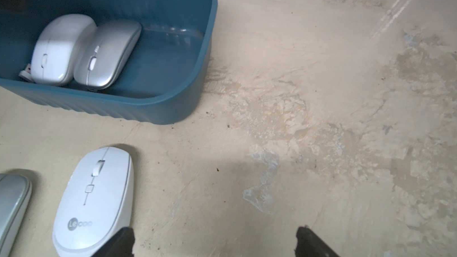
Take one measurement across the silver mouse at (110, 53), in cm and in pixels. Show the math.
Real size ≈ 5.3 cm
Endpoints: (90, 42), (125, 62)
Size in the image = √((125 − 90)² + (62 − 42)²) = 40 px
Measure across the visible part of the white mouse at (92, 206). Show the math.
Real size ≈ 6.2 cm
Endpoints: (62, 195), (130, 221)
Size in the image = √((130 − 62)² + (221 − 195)²) = 73 px
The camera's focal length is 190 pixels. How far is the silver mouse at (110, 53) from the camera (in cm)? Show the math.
Distance = focal length × real size / size in the image = 190 × 5.3 / 40 = 25.2 cm
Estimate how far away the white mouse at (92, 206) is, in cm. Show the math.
Distance = focal length × real size / size in the image = 190 × 6.2 / 73 = 16.1 cm
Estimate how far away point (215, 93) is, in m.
0.23
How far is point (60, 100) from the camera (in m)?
0.20
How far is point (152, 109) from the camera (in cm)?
17.6
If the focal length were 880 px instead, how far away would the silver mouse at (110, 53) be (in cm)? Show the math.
Distance = focal length × real size / size in the image = 880 × 5.3 / 40 = 116.6 cm
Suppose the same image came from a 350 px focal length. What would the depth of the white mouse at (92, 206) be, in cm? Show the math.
Distance = focal length × real size / size in the image = 350 × 6.2 / 73 = 29.7 cm
